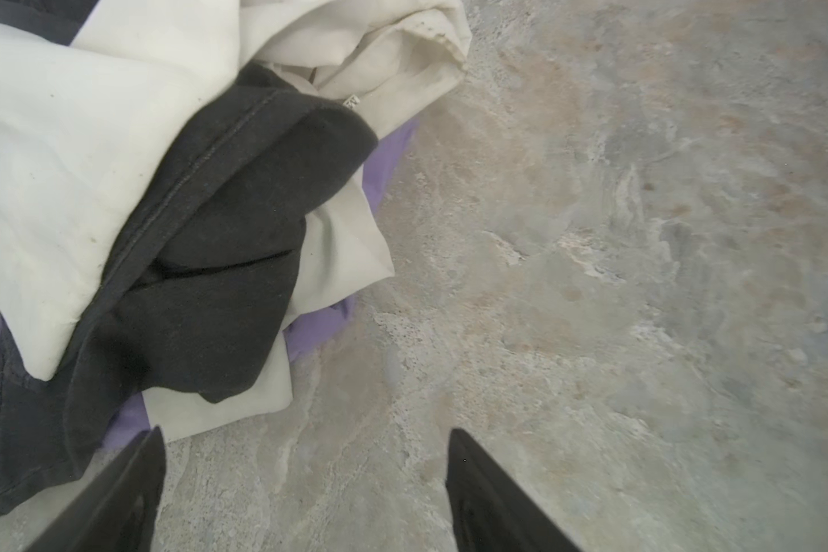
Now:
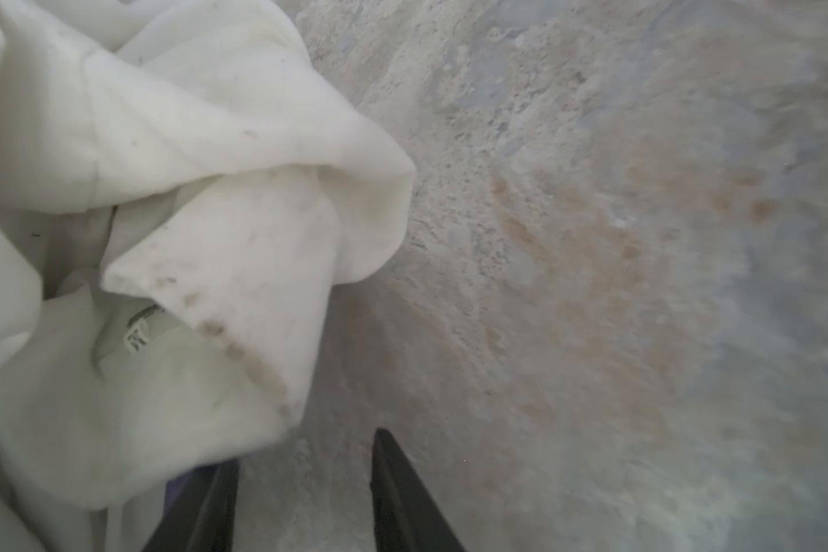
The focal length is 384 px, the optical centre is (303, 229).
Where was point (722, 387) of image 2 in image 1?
[595, 103]
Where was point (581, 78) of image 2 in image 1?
[528, 13]
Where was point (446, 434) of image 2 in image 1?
[493, 148]
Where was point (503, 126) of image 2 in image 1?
[499, 33]
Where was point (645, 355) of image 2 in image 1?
[568, 99]
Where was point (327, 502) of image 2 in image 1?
[438, 194]
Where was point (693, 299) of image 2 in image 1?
[581, 78]
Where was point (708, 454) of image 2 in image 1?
[595, 124]
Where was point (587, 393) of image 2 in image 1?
[549, 117]
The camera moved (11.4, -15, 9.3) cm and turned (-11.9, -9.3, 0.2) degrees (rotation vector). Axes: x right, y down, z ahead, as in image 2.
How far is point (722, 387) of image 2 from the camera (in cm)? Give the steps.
Same point in image 1: (595, 103)
Lens distortion: small, but non-square pixels can throw off triangulation
Depth ≈ 8.8 cm
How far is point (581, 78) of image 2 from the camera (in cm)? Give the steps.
Same point in image 1: (528, 13)
Lens distortion: small, but non-square pixels can throw off triangulation
Depth ≈ 11.0 cm
